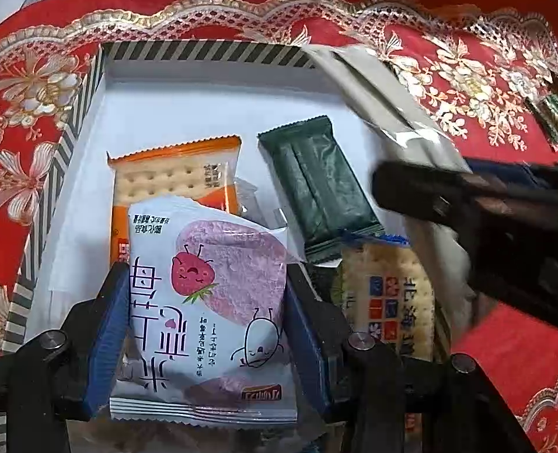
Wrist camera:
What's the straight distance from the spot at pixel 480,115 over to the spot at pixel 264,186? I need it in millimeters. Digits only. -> 239
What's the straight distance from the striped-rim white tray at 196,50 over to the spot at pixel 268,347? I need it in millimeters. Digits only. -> 214
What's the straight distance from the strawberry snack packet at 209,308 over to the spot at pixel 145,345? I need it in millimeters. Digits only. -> 24
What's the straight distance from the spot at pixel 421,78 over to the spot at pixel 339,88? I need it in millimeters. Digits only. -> 208
